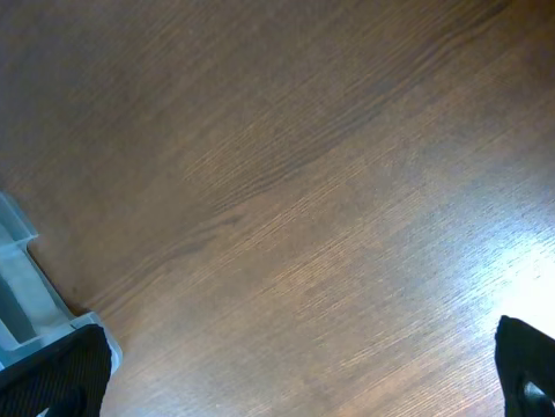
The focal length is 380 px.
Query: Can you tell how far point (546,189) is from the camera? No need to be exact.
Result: ~0.33 meters
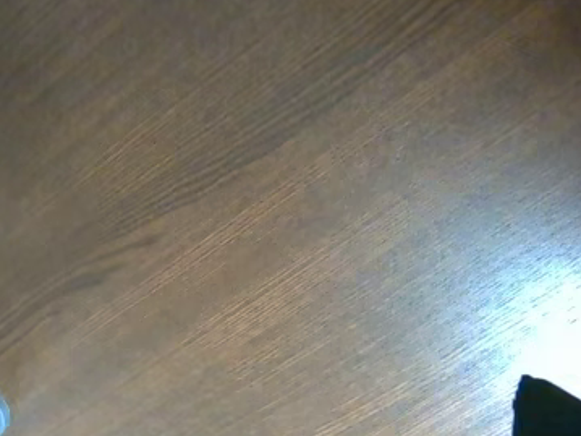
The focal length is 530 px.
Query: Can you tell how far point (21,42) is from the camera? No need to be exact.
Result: ~0.35 meters
